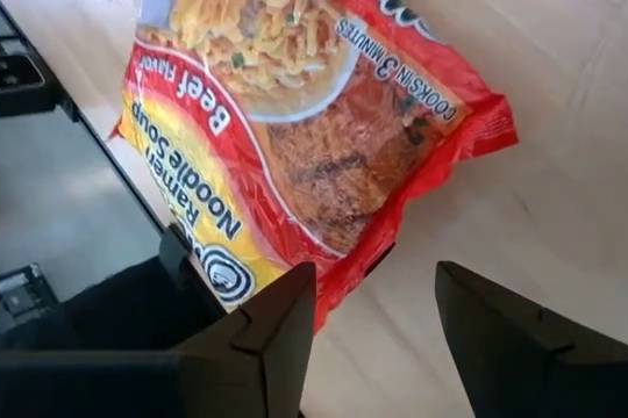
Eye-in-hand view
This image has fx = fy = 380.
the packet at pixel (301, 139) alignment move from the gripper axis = Left: 2.2 centimetres, then up: 3.5 centimetres
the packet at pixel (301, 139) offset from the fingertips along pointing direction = 2.5 centimetres
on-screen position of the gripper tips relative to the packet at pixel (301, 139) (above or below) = Below
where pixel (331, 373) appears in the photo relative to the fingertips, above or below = Below
